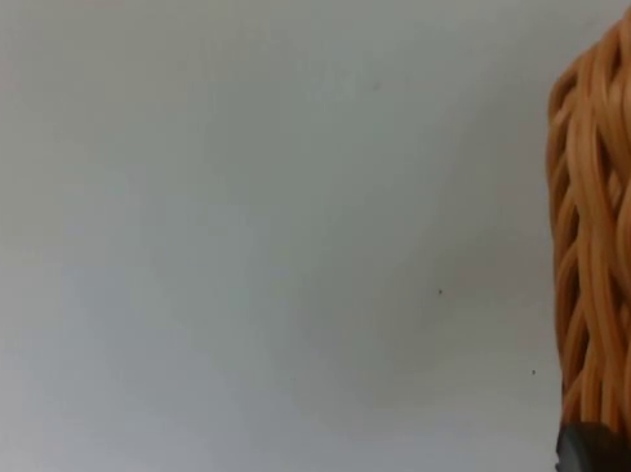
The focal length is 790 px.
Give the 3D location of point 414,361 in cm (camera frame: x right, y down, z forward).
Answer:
(3.7, 4.6, 28.9)

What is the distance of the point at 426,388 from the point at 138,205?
0.12 m

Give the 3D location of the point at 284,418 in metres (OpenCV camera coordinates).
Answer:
(-0.010, 0.061, 0.264)

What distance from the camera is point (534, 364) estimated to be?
31.5 centimetres

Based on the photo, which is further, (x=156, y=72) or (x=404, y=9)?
(x=404, y=9)

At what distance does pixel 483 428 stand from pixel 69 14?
205 millimetres

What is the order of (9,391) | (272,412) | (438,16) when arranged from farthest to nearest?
(438,16), (272,412), (9,391)

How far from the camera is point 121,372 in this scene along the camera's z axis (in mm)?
241

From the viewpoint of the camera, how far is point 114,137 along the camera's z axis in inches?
9.62

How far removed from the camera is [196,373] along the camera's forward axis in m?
0.25

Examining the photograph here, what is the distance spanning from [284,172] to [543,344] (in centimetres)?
13.1

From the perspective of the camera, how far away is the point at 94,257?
0.785 feet

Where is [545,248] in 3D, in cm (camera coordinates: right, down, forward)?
(9.3, 0.5, 32.0)

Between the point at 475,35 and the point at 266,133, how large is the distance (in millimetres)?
100

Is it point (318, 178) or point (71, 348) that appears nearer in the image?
point (71, 348)

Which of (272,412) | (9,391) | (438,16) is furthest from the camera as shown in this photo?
(438,16)

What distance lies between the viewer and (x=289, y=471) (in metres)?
0.26

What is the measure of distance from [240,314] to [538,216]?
135 mm

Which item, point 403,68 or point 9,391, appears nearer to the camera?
point 9,391

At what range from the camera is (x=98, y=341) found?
238mm

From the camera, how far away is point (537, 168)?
12.67 inches

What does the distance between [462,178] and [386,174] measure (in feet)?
0.11

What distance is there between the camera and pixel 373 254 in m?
0.28
